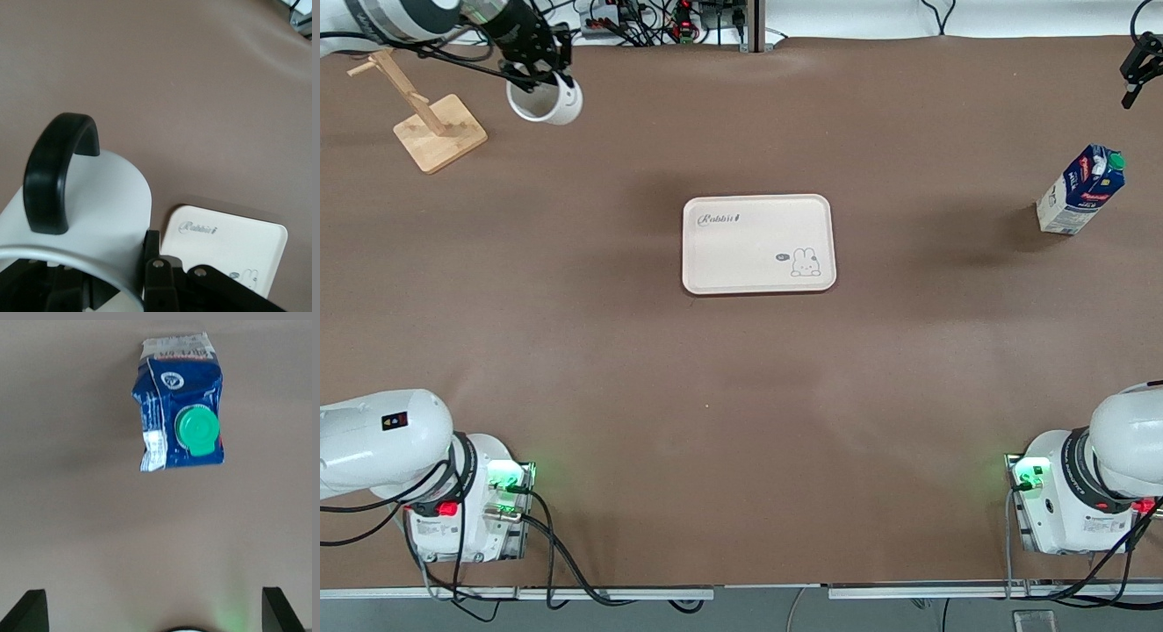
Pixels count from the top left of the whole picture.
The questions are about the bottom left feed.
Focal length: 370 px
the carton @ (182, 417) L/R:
right
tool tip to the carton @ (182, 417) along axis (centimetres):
10.9
